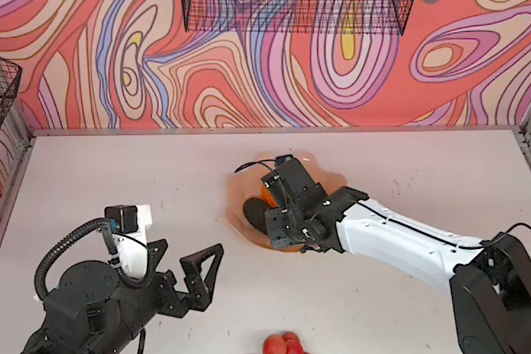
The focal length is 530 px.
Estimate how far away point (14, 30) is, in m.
1.08
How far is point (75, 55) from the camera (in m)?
1.12
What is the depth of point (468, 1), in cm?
104.5
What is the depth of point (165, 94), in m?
1.21
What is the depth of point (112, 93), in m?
1.20
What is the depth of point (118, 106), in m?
1.23
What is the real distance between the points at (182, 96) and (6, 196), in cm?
44.6
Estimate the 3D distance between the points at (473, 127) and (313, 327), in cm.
68.2
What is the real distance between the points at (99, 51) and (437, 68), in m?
0.73
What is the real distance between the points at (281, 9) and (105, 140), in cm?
52.4
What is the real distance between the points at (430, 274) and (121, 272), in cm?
34.6
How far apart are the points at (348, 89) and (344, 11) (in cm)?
20.1
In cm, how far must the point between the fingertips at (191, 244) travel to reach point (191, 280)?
10.2
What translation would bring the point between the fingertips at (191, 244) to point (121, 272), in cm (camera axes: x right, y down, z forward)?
-6.7, 1.9, -10.9
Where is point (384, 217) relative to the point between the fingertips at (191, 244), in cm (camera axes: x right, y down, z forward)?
24.2, -4.0, -7.0
